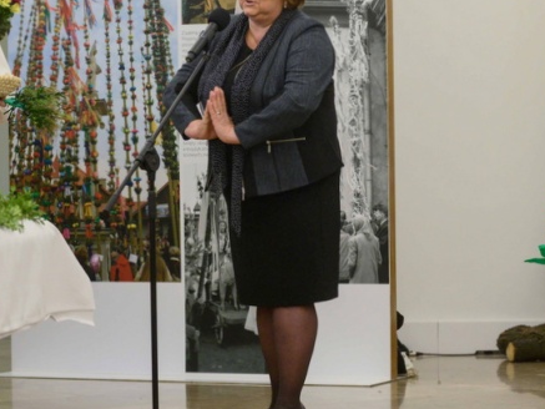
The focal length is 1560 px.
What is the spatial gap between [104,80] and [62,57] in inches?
8.4

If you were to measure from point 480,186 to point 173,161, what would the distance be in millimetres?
2075

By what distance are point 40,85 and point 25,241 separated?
9.85ft

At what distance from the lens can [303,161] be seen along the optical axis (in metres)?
5.06

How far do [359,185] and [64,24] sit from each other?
57.4 inches

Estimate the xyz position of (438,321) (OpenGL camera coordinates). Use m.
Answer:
(0.85, -0.60, -8.08)

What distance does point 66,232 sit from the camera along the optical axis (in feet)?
22.1

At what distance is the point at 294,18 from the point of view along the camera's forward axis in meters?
5.17

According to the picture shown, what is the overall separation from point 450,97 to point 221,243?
1.98 m

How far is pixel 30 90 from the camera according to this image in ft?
18.6

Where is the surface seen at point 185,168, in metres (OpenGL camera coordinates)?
(-0.37, 0.15, -6.60)

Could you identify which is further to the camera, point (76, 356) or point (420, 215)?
point (420, 215)

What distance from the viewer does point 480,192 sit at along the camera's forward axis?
26.5 ft

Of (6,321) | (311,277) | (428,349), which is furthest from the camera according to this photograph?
(428,349)

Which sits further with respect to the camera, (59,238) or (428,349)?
(428,349)

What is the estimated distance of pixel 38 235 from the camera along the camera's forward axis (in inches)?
151

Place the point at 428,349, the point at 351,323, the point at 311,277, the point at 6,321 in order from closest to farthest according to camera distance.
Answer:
1. the point at 6,321
2. the point at 311,277
3. the point at 351,323
4. the point at 428,349

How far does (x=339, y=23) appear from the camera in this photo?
6580 millimetres

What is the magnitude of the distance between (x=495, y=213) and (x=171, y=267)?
6.98 feet

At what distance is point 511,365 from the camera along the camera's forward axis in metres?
7.46

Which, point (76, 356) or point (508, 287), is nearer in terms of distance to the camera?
point (76, 356)

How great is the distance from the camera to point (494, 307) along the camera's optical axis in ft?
26.5

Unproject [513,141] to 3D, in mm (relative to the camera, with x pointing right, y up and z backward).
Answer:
(1222, 321, -8031)
